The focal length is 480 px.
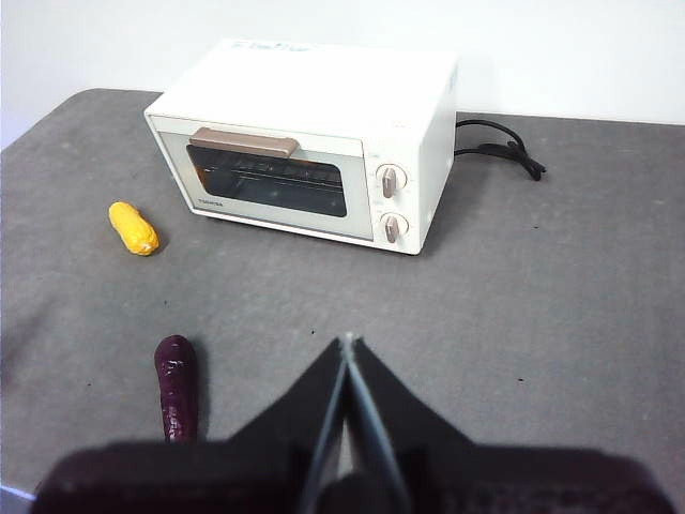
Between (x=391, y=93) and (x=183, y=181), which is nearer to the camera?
(x=391, y=93)

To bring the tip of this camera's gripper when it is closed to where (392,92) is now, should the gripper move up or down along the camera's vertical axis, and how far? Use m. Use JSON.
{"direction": "up", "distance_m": 0.220}

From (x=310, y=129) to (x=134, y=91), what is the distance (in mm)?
719

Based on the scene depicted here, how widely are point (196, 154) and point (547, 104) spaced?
1.968ft

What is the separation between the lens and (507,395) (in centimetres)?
52.3

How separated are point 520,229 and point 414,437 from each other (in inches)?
25.54

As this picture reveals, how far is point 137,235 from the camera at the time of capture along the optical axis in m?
0.701

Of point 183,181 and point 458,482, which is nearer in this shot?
point 458,482

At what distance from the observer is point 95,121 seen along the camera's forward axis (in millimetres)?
998

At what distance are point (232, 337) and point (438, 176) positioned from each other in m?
0.340

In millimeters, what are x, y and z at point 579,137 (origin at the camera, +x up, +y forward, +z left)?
(198, 812, -382)

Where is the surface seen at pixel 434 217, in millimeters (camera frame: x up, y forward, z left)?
(56, 718, -124)

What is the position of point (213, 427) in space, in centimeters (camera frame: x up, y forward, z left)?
(-18.9, 53.2, 15.1)

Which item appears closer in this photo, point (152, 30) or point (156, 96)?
point (152, 30)

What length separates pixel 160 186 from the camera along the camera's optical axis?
2.720 ft

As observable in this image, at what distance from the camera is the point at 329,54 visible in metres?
0.658

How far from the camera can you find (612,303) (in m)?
0.586

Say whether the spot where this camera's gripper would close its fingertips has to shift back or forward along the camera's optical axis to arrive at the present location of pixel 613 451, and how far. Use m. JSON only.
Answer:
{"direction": "forward", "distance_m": 0.341}

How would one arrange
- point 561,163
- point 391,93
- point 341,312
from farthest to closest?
point 561,163
point 341,312
point 391,93

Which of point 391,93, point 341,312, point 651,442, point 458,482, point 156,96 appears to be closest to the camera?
point 458,482

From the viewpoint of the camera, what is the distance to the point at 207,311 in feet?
2.102

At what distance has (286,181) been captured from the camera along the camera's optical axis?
24.61 inches

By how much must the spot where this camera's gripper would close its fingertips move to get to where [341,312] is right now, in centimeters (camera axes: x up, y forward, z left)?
(-4.7, 48.5, 1.2)

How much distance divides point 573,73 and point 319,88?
17.97 inches

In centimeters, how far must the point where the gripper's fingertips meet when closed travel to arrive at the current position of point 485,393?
43.8

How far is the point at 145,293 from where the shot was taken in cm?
67.1

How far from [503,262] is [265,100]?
0.372 metres
